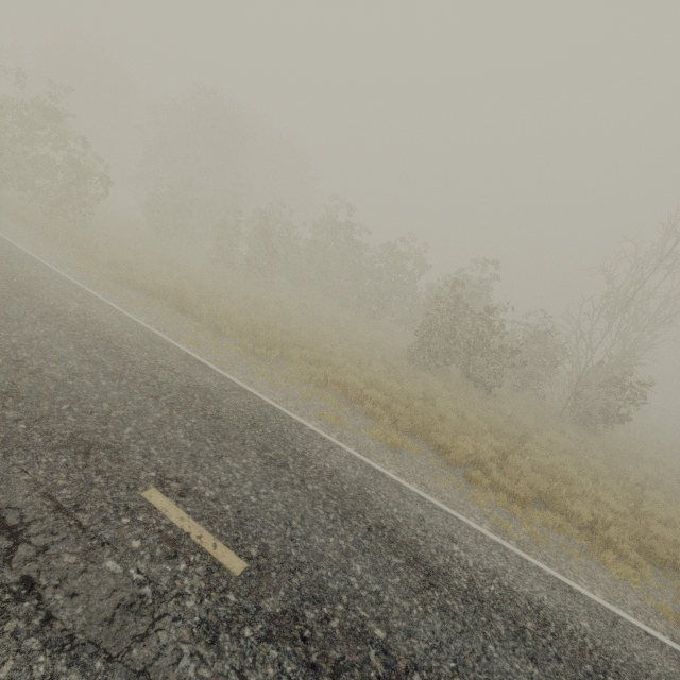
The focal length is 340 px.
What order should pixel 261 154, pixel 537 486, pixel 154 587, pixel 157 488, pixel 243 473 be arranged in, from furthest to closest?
pixel 261 154 > pixel 537 486 > pixel 243 473 > pixel 157 488 > pixel 154 587

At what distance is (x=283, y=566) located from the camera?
3.80 meters

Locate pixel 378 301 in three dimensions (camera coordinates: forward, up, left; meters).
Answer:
(25.45, 2.90, -2.90)

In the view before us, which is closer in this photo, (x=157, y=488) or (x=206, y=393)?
(x=157, y=488)

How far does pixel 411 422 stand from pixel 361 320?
13.4 m

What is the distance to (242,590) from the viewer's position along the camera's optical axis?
339 cm

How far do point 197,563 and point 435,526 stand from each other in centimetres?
380

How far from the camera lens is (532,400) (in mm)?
19047

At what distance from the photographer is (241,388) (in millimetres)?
7703

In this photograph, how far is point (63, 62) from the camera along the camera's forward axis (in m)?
31.5

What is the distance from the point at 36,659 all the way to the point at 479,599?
15.2ft

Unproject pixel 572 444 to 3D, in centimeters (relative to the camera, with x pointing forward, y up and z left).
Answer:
(1330, -410, -908)

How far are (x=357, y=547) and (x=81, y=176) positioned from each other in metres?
19.9

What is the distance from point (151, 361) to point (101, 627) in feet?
17.1

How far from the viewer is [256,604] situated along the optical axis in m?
3.32

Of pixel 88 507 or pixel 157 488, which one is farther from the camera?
pixel 157 488

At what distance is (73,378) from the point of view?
554 cm

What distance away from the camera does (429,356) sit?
55.3 feet

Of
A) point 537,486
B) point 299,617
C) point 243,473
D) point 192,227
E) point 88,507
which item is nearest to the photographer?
point 299,617

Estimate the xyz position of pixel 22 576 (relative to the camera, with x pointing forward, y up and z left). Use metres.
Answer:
(2.83, -1.97, 2.64)

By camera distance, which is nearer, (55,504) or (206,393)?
(55,504)

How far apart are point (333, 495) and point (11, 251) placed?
480 inches
